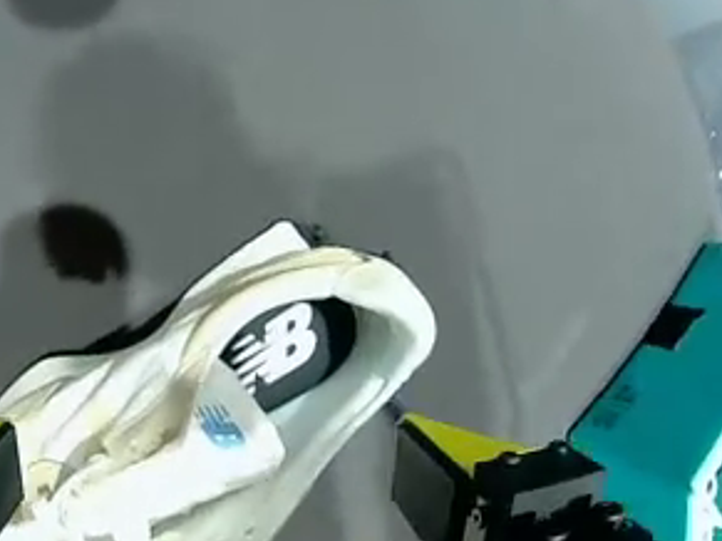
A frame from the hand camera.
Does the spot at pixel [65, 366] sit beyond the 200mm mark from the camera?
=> Yes
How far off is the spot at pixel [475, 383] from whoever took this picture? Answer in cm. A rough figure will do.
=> Around 37cm
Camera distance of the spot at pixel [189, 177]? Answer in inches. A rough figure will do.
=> Around 11in
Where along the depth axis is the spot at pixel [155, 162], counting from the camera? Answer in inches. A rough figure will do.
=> Around 10in
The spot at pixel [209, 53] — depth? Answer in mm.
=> Around 274mm
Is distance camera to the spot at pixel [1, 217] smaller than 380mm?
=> Yes
